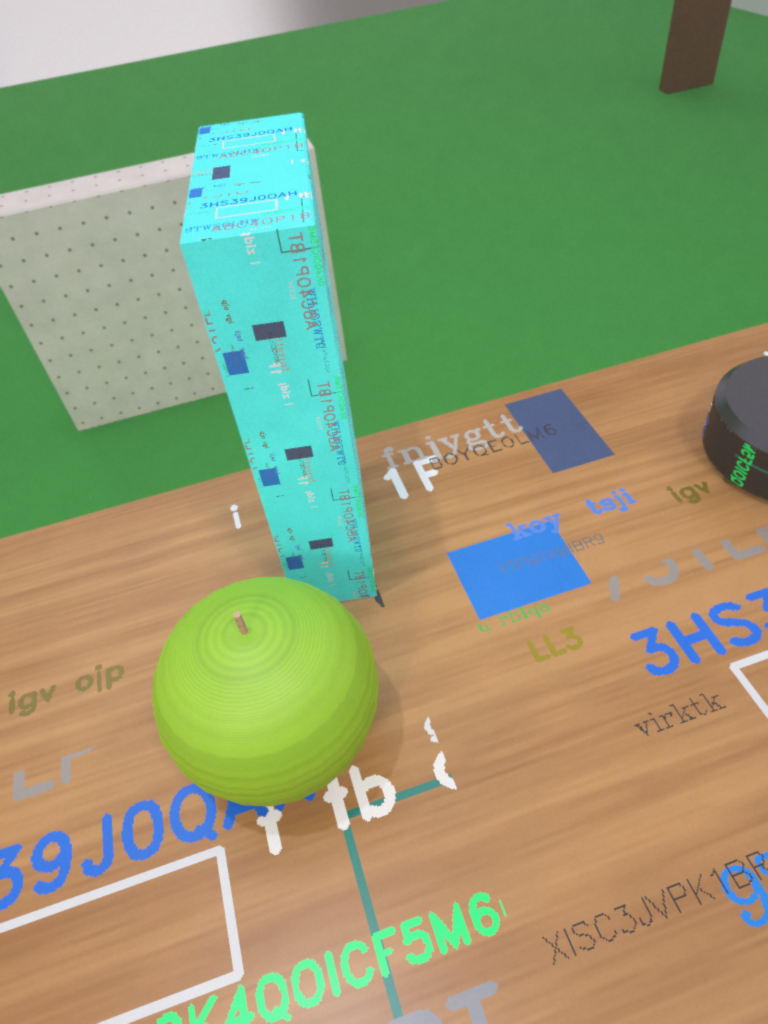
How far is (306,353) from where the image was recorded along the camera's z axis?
232 mm

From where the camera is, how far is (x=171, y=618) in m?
0.34

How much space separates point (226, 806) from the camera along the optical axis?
0.901ft

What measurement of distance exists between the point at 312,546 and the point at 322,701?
0.09 meters

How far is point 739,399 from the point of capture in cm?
35.1

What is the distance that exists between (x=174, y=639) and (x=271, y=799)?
0.06 m

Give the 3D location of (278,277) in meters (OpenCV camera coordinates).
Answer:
(-0.031, -0.069, 0.212)

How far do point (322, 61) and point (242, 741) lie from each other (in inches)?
156.55

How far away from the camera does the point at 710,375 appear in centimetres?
41.9

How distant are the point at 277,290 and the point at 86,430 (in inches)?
65.27

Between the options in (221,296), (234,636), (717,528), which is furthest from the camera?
(717,528)

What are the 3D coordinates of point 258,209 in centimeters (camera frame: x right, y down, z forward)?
(-3.7, -8.9, 20.9)

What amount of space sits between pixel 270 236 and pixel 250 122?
0.09 m

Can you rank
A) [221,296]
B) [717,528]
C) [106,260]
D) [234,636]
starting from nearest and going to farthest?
1. [221,296]
2. [234,636]
3. [717,528]
4. [106,260]

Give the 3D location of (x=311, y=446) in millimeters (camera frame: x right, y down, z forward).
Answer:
(-27, -24, 261)

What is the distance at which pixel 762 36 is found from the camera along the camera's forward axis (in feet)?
10.35

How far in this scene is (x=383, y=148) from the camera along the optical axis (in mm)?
2701

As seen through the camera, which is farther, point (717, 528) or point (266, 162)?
point (717, 528)

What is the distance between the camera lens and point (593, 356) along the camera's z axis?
68.30 inches

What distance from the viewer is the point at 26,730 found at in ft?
1.00

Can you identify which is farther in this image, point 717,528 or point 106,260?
point 106,260

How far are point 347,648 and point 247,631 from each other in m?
0.04
